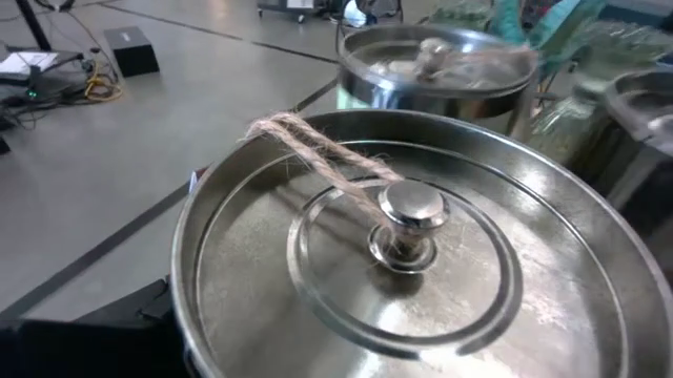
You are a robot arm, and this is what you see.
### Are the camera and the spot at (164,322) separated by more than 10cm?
No.

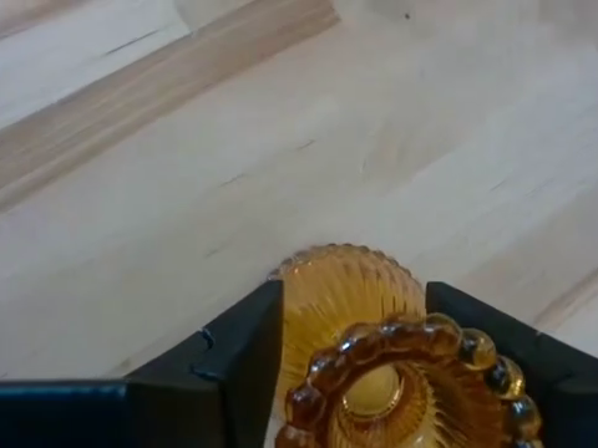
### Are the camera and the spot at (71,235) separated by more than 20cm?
No.

